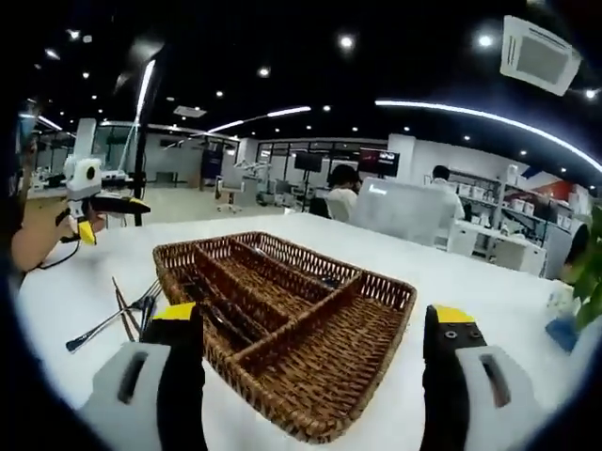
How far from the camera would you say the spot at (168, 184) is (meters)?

4.629

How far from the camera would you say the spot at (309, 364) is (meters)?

0.162

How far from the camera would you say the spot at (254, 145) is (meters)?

5.522

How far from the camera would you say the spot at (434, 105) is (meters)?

2.612

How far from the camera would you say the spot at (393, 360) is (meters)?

0.178

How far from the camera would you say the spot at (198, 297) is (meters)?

0.239

